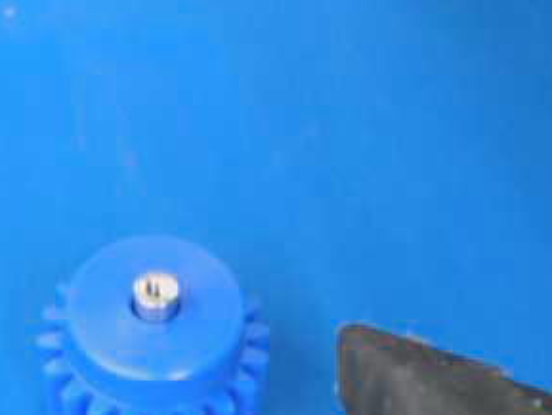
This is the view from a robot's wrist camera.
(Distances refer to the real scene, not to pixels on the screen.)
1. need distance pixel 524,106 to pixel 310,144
3.2in
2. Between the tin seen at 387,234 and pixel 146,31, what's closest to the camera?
no tin in view
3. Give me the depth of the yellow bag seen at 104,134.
not in frame
